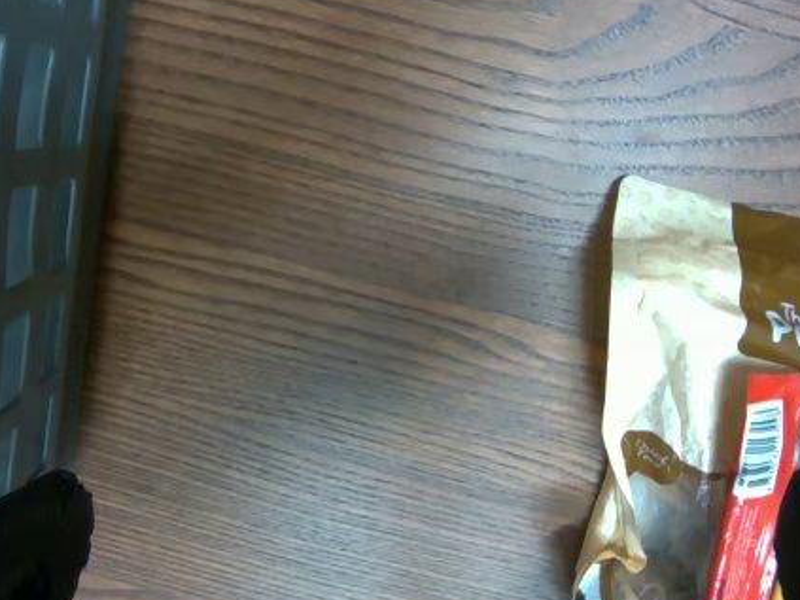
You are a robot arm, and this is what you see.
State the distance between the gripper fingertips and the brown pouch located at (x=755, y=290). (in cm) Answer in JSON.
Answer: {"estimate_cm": 16.7}
